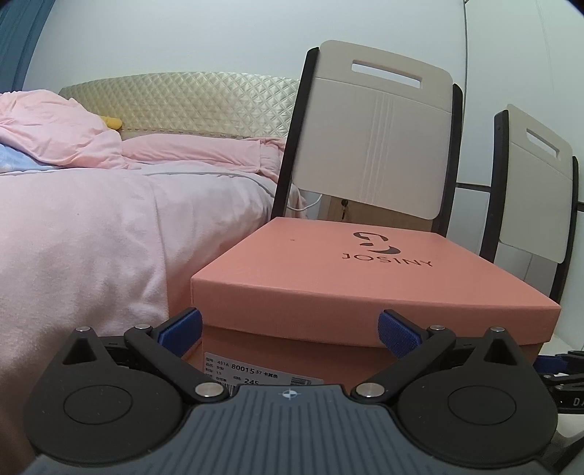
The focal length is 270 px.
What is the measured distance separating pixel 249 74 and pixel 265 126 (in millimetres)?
299

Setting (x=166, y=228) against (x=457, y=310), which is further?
(x=166, y=228)

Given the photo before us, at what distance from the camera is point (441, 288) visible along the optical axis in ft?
0.584

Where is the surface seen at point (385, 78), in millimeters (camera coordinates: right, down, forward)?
(194, -338, 454)

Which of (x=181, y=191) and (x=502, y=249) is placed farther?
(x=502, y=249)

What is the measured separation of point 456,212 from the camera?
1.231 m

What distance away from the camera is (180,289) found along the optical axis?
200 mm

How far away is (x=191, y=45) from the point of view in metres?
1.160

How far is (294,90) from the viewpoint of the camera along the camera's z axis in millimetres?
1153

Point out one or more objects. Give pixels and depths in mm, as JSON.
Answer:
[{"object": "salmon-pink shoe box", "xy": [350, 285], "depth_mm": 174}]

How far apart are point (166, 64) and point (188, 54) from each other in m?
0.140

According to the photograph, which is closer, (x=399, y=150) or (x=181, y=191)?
(x=181, y=191)

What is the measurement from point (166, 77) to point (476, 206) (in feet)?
5.504

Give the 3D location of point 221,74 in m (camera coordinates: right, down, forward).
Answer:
(-0.337, -0.845, 1.133)

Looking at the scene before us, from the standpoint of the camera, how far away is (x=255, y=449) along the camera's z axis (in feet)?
0.137

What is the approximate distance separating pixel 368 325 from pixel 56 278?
17.6 cm

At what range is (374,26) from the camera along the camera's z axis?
108.6cm

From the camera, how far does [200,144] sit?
2.854 feet
